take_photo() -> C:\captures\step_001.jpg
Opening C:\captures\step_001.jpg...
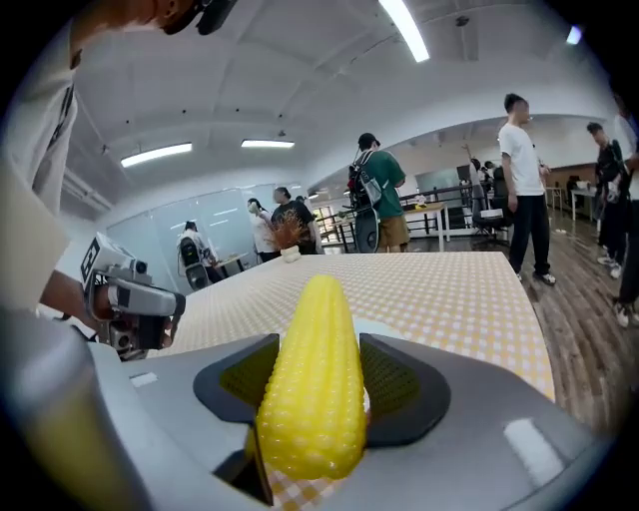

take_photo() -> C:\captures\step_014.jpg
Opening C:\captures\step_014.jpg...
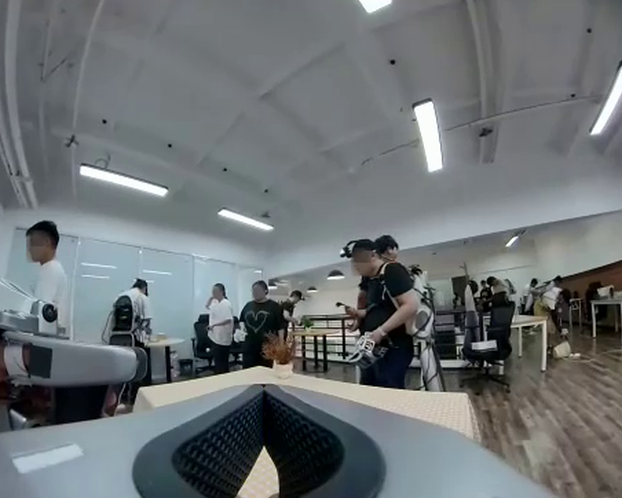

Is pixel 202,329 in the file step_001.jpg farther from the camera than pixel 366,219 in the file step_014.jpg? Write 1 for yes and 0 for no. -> 0
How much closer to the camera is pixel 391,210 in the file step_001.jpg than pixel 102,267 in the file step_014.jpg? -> 1.02 m.
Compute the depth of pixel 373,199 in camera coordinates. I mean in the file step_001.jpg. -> About 1.27 m.
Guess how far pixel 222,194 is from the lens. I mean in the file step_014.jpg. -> About 3.98 m.
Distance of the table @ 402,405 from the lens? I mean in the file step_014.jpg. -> About 0.63 m.
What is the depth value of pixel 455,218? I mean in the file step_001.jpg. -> About 2.57 m.
